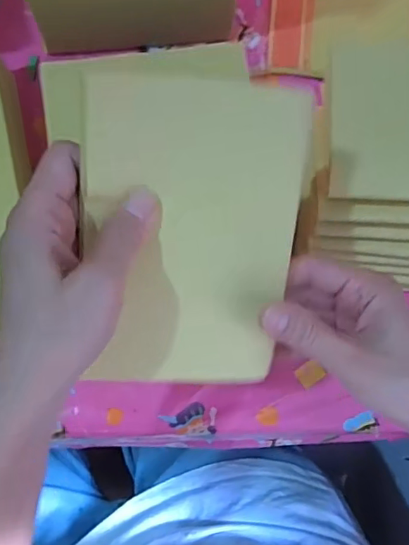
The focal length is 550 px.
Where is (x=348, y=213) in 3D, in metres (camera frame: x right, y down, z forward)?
(0.096, -0.037, 0.368)

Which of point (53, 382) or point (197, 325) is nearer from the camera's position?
point (53, 382)

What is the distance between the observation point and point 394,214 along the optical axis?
0.371 meters

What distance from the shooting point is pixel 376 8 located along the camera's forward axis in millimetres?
517

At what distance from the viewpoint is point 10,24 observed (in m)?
0.508

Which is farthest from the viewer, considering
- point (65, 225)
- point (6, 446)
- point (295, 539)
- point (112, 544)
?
point (112, 544)

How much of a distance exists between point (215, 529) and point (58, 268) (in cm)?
36.2

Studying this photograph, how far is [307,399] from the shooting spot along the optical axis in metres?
0.424

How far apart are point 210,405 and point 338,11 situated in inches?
14.51

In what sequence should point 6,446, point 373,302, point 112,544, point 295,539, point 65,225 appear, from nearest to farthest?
point 6,446, point 65,225, point 373,302, point 295,539, point 112,544

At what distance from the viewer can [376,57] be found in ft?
1.435

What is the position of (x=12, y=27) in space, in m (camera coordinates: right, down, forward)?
(-0.167, -0.210, 0.508)

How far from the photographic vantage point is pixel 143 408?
0.427 metres

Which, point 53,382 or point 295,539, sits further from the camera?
point 295,539

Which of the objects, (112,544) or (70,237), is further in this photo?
(112,544)

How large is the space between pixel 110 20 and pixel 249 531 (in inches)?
18.26

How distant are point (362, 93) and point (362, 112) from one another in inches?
0.53

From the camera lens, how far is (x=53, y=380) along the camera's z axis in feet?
0.793

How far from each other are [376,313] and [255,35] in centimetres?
32.3

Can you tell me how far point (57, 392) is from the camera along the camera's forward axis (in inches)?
9.66

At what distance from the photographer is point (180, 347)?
30.3 centimetres

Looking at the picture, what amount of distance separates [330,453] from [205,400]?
0.383 meters

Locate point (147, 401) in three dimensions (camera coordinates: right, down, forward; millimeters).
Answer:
(-45, 105, 428)
